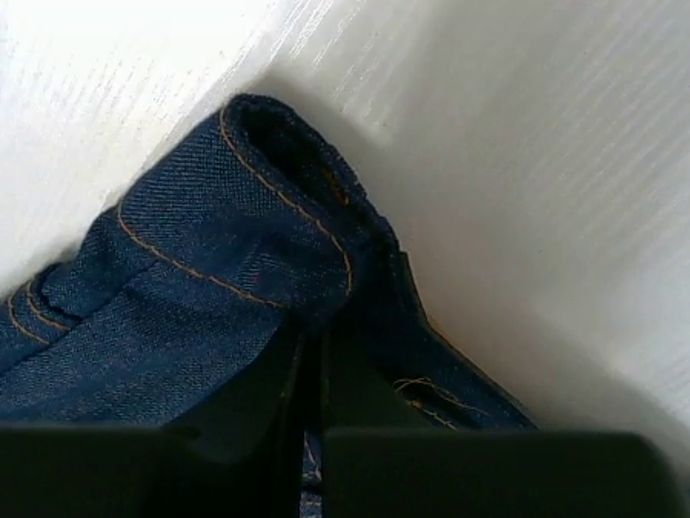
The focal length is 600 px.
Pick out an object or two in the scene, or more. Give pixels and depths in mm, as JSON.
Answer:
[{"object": "denim", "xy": [237, 242], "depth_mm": 128}]

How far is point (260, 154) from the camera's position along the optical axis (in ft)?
0.387

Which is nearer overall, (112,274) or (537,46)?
(537,46)

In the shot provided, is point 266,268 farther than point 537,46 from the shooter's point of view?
Yes

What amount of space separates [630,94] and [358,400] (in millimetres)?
77

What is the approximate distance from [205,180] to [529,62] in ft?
0.216

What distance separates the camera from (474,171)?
12.4 cm

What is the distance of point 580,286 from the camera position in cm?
14.1

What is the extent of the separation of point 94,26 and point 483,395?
11.9 cm

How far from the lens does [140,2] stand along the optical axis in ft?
0.348

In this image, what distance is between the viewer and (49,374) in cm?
15.4

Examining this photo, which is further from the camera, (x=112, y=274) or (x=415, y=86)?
(x=112, y=274)

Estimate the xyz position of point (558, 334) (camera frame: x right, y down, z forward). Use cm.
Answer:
(5.3, 1.9, 15.0)

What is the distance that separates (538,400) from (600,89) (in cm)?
8.9

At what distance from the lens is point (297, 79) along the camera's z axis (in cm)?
11.3

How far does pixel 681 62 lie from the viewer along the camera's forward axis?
0.352ft

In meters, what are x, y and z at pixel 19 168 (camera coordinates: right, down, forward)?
(-0.070, -0.020, 0.128)

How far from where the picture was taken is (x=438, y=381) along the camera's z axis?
0.487 ft
